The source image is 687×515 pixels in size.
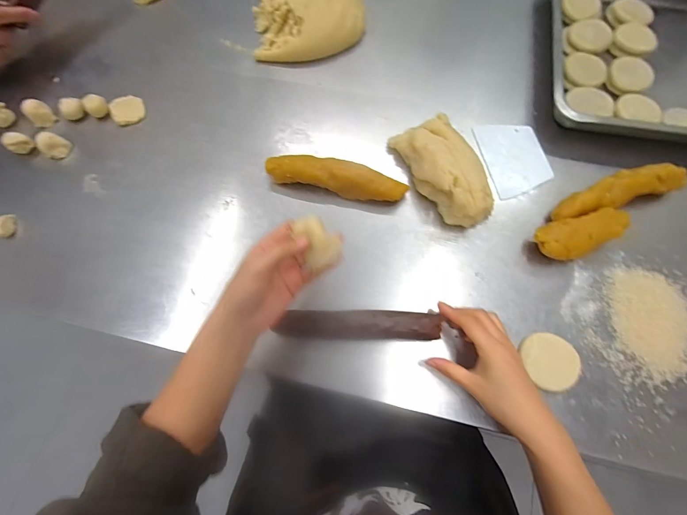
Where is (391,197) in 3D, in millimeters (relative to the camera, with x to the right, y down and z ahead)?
(66, -82, 442)

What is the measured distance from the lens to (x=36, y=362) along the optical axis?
1.24m

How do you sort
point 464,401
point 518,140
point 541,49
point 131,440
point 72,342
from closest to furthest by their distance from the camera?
point 131,440
point 464,401
point 518,140
point 541,49
point 72,342

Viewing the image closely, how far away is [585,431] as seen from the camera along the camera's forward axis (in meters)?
0.37

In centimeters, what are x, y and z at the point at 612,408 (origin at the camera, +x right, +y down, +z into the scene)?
(30.9, 17.4, 37.1)

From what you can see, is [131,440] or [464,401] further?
[464,401]

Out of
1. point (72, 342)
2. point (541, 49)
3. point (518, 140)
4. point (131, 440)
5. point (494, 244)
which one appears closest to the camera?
point (131, 440)

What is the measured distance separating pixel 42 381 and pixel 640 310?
5.854 ft

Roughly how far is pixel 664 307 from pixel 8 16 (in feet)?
3.31

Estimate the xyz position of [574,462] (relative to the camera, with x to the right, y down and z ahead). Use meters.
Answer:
(0.209, 0.186, 0.293)

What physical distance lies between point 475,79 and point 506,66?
2.51 inches

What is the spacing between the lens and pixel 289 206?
0.46 meters

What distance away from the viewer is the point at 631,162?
46.5 cm

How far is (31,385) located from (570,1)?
192.0 cm

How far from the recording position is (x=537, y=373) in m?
0.37

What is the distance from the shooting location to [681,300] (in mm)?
408

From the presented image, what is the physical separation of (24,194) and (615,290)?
0.83 metres

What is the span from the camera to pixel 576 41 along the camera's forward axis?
521mm

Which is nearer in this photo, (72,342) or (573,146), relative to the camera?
(573,146)

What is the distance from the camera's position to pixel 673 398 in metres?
0.38

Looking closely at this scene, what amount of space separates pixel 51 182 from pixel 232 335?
0.42m

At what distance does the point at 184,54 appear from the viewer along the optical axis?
542mm

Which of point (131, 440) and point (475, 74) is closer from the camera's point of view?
point (131, 440)
